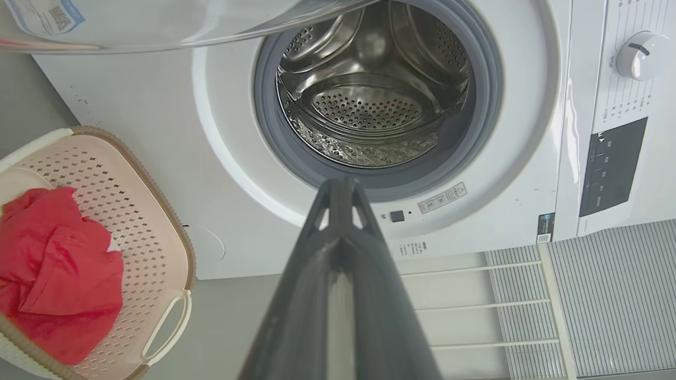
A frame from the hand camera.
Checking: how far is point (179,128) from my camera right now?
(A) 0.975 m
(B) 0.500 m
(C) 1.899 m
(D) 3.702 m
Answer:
(B) 0.500 m
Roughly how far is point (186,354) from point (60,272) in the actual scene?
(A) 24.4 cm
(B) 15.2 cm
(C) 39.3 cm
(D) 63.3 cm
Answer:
(C) 39.3 cm
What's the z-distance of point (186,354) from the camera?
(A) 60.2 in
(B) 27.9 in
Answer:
(B) 27.9 in
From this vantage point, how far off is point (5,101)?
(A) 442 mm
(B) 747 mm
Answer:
(A) 442 mm
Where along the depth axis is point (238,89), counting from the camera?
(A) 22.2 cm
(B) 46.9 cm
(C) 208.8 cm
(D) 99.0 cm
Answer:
(B) 46.9 cm
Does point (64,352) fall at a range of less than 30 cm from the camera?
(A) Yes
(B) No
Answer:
(B) No
